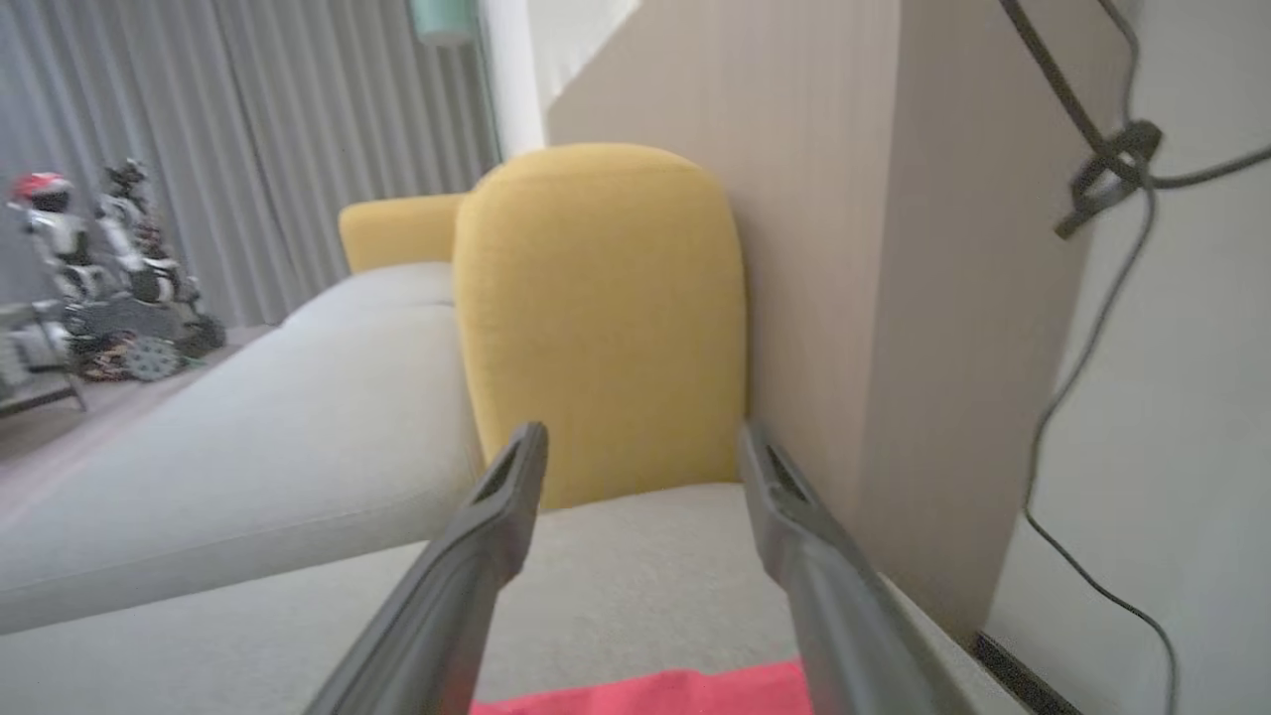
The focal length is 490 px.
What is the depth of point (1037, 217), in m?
0.413
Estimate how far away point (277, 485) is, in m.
0.550
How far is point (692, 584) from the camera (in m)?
0.355
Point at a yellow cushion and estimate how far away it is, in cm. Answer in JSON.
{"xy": [598, 254], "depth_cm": 46.3}
